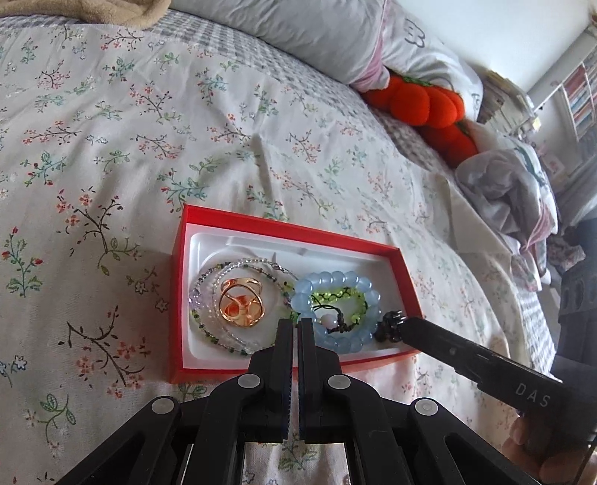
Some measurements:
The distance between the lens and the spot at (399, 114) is 70.4 centimetres.
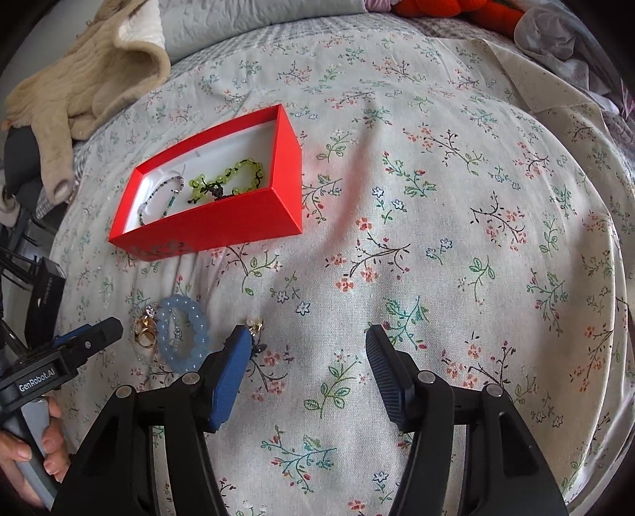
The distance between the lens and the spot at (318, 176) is 20.0 centimetres.
